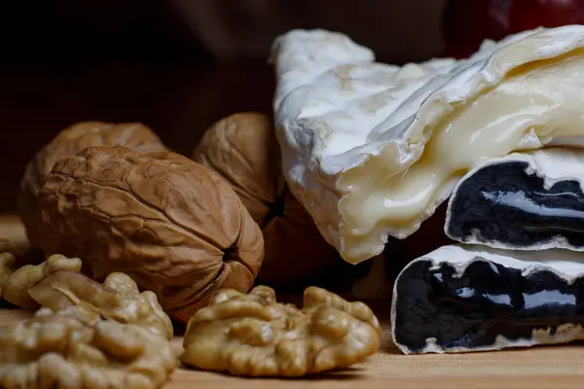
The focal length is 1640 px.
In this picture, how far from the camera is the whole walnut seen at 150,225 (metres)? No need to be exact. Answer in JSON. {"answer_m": 0.27}
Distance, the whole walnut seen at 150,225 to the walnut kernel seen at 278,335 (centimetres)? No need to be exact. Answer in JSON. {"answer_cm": 3}
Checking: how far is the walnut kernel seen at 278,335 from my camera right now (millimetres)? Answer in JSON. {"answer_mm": 257}
